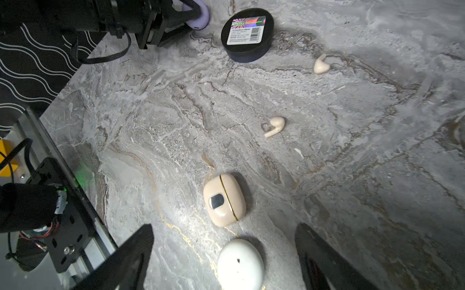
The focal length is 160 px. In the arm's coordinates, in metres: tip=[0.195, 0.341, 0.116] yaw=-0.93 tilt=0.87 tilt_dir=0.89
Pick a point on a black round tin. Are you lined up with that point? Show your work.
Black round tin: at (247, 34)
Spot straight below the gripper: (250, 222)
Error right in the picture ~ 0.011 m
Error up in the picture ~ 0.246 m
Picture right, in the arm's axes = (cos(yaw), sin(yaw)) = (cos(-0.93), sin(-0.93)) = (0.598, -0.802)
Picture up, in the arm's axes = (-sin(yaw), cos(yaw)) = (0.802, 0.598)
Move = error right * picture right + error up * picture up = 0.011 * (0.598, -0.802) + 0.246 * (0.802, 0.598) = (0.204, 0.138) m
New position = tip + move = (0.195, 0.341) + (0.204, 0.138) = (0.399, 0.479) m
Distance to move = sqrt(0.204**2 + 0.138**2) = 0.246 m
Lined up (within 0.02 m)? 0.246 >= 0.02, so no
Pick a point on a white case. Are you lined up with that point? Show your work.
White case: at (240, 263)
Spot straight below the gripper: (250, 222)
Error right in the picture ~ -0.009 m
Error up in the picture ~ -0.036 m
Picture right, in the arm's axes = (cos(yaw), sin(yaw)) = (cos(-0.93), sin(-0.93)) = (0.598, -0.802)
Picture up, in the arm's axes = (-sin(yaw), cos(yaw)) = (0.802, 0.598)
Move = error right * picture right + error up * picture up = -0.009 * (0.598, -0.802) + (-0.036) * (0.802, 0.598) = (-0.034, -0.014) m
New position = tip + move = (0.195, 0.341) + (-0.034, -0.014) = (0.161, 0.327) m
Distance to move = sqrt((-0.034)**2 + (-0.014)**2) = 0.037 m
Lined up (within 0.02 m)? 0.037 >= 0.02, so no
